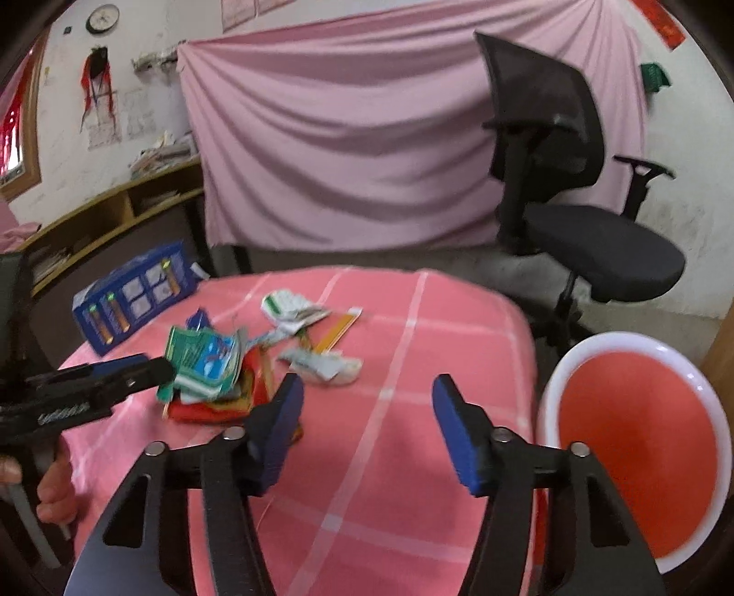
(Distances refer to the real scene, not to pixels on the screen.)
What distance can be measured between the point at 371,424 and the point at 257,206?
3.673 feet

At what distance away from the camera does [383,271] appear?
14.43 inches

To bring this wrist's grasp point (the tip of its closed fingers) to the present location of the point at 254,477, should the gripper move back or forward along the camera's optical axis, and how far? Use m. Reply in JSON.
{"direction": "back", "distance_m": 0.068}

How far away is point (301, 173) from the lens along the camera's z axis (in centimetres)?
97.3

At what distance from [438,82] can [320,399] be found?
998 millimetres

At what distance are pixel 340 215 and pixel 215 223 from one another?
570mm

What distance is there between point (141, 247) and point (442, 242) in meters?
1.36

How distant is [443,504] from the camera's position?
0.12m

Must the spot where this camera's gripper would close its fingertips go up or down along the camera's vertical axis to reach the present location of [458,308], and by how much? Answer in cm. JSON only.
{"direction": "up", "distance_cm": 3.4}

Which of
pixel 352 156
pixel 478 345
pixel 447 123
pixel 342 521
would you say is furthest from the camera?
pixel 352 156

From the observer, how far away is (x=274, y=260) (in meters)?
1.34

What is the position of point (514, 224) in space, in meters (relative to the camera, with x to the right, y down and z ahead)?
(0.301, -0.163, 0.493)

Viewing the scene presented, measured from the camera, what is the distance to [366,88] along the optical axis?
77.7cm

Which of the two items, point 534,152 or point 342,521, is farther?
point 534,152

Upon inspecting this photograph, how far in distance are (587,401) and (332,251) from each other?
1.02 metres

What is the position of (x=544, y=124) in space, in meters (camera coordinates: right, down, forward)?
(0.272, -0.275, 0.294)

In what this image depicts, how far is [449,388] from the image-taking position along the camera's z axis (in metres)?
0.10

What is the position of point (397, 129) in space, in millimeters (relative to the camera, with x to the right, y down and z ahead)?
(114, -596, 816)

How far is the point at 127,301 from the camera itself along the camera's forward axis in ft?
0.87

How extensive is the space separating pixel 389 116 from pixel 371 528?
1.02m

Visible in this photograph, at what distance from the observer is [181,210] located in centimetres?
122.8

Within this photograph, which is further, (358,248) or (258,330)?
(358,248)

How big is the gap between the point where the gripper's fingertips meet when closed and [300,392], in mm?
32

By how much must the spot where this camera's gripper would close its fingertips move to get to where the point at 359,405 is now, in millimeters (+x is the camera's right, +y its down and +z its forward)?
(-4, 33, 60)

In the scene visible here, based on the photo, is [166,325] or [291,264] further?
[291,264]

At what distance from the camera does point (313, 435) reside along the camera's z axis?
167 mm

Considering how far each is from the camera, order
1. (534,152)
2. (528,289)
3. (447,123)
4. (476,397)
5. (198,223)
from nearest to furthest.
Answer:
(476,397), (534,152), (447,123), (528,289), (198,223)
